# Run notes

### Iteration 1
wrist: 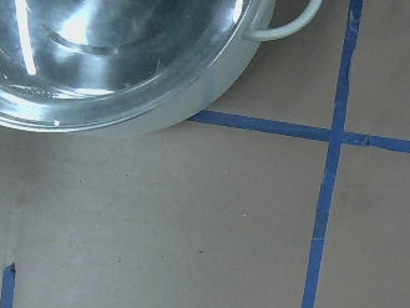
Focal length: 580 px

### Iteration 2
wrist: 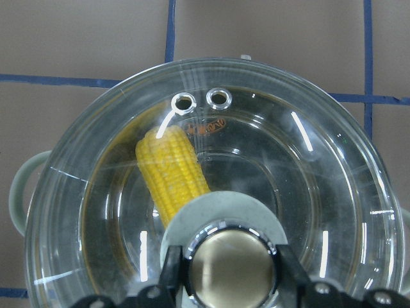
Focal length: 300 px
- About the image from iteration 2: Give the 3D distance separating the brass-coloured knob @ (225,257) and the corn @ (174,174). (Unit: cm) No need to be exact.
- About 12 cm
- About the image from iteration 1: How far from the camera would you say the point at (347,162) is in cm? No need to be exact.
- About 45 cm
